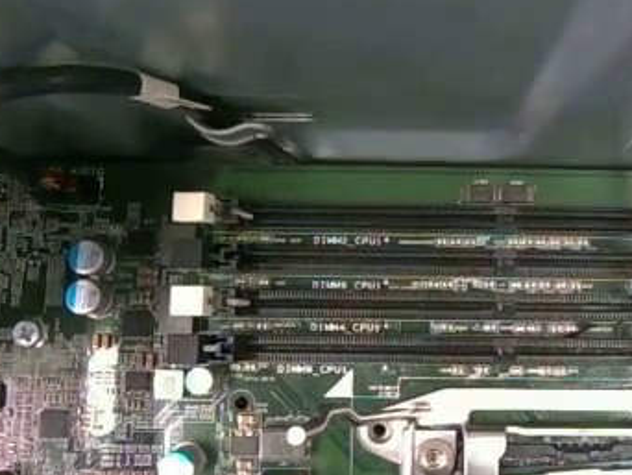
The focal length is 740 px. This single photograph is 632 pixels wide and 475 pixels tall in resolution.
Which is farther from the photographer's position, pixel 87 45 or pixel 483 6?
pixel 87 45

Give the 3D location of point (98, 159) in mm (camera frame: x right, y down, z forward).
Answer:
(-51, -19, 183)

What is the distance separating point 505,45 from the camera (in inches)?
4.29

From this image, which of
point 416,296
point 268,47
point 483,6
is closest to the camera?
point 483,6

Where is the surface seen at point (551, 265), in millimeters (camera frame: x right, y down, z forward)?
(56, 7, 168)

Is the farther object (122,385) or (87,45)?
(122,385)

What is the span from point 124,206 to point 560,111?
10.4 cm

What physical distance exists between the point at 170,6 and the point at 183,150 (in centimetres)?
7.0

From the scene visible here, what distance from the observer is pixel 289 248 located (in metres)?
0.174

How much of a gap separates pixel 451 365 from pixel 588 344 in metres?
0.032

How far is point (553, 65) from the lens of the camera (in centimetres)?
11.5

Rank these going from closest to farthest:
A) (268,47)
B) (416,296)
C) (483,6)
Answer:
(483,6) < (268,47) < (416,296)

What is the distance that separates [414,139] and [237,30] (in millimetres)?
67

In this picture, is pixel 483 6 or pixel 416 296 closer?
pixel 483 6

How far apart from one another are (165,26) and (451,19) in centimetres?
4.3

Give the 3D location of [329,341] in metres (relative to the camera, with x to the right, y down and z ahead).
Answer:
(0.003, 0.024, 0.170)

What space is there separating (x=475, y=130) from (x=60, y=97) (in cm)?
8.4

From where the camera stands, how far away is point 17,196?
0.185m

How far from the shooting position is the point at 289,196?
177 millimetres

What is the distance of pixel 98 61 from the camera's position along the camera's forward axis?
130mm

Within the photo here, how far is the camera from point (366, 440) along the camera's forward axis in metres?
0.170

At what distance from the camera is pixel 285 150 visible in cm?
17.8

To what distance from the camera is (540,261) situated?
0.553 feet
